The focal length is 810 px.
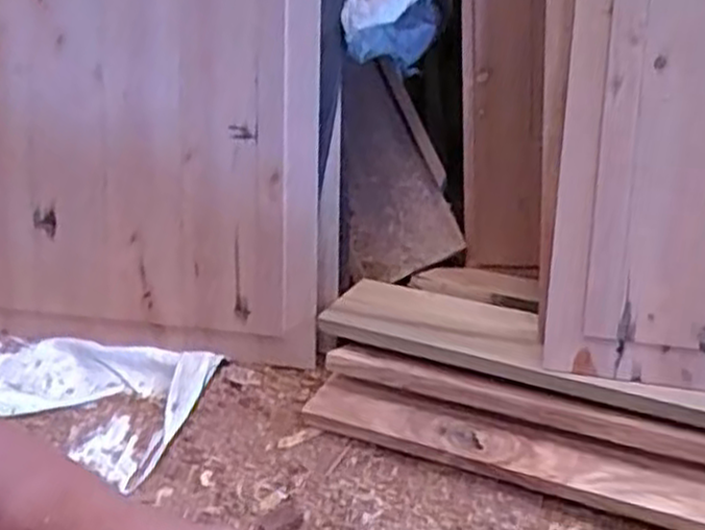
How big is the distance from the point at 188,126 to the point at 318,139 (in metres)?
0.174

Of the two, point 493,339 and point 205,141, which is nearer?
point 493,339

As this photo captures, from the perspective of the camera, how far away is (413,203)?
3.945ft

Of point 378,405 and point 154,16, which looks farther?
point 154,16

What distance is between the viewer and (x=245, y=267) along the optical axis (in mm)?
1076

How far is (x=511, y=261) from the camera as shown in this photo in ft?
4.105

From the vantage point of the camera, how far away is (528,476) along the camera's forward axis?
849mm

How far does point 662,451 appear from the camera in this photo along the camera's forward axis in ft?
2.662

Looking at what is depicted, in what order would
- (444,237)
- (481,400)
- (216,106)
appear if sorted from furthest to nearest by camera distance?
(444,237)
(216,106)
(481,400)

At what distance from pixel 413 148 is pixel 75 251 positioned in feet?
1.663

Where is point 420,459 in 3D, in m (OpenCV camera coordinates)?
(0.077, 0.219, 0.913)

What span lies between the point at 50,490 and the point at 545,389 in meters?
0.628

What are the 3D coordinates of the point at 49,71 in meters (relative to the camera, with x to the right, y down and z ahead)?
(-0.413, -0.265, 1.136)

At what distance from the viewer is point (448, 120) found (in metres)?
1.273

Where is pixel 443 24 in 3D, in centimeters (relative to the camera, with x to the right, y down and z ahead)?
(13.9, -36.6, 122.1)

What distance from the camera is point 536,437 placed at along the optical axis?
88.5 centimetres

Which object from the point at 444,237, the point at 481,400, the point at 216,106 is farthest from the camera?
the point at 444,237

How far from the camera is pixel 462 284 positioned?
111.3 centimetres

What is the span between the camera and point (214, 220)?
107.9 cm

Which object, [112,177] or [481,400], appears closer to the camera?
[481,400]

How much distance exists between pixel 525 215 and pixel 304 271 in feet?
1.166

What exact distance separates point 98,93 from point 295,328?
0.410 m

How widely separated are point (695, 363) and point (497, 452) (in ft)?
0.748
